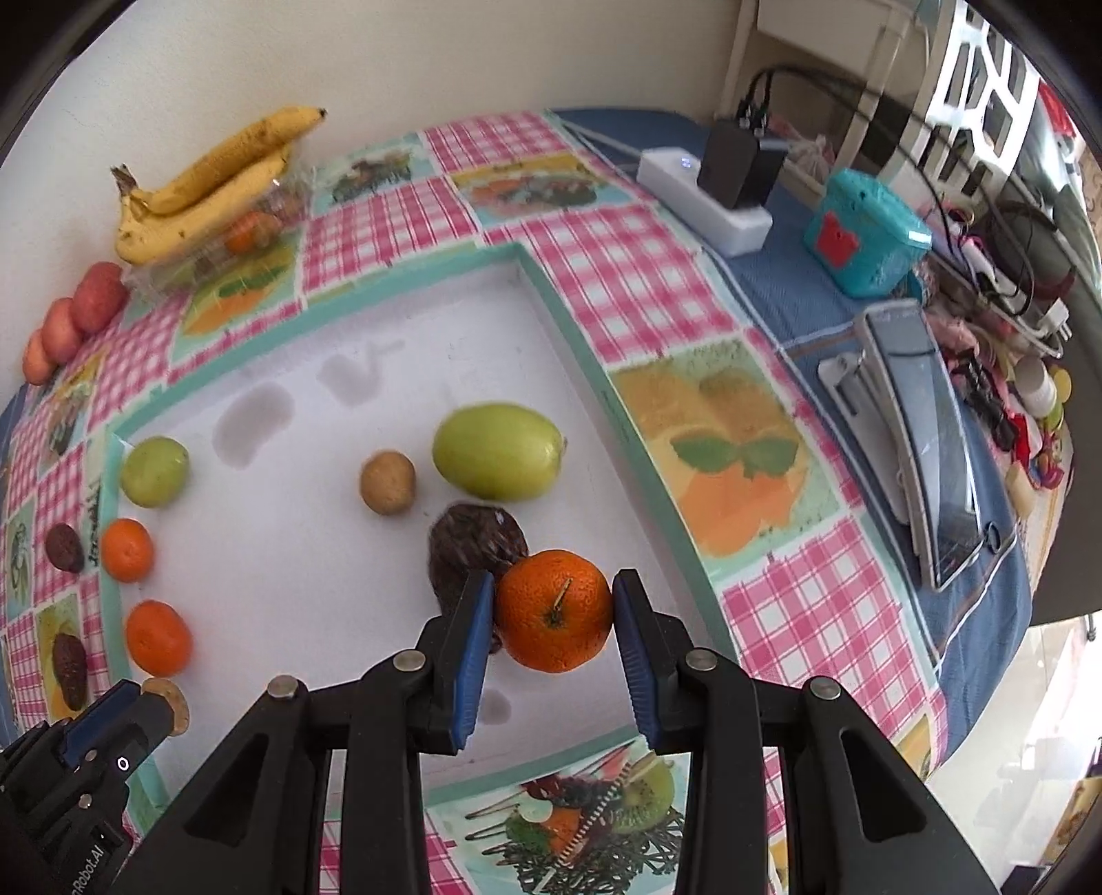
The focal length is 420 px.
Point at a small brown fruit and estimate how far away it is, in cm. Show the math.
Position in the image: (388, 476)
Edge pixels: (387, 450), (387, 515)
Span in the image = 515 - 450 = 65 px
Actual span: about 2.6 cm
Distance = focal length * actual span / span in the image = 420 * 2.6 / 65 = 16.8 cm
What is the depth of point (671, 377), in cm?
20.6
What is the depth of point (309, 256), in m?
0.236
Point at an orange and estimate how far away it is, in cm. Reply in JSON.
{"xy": [552, 607], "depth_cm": 9.8}
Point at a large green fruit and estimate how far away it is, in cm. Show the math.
Position in the image: (499, 451)
Edge pixels: (436, 435), (559, 468)
Span in the image = sqrt((559 - 436)^2 + (468 - 435)^2) = 127 px
Actual span: about 4.9 cm
Distance = focal length * actual span / span in the image = 420 * 4.9 / 127 = 16.2 cm
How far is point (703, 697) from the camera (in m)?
0.065
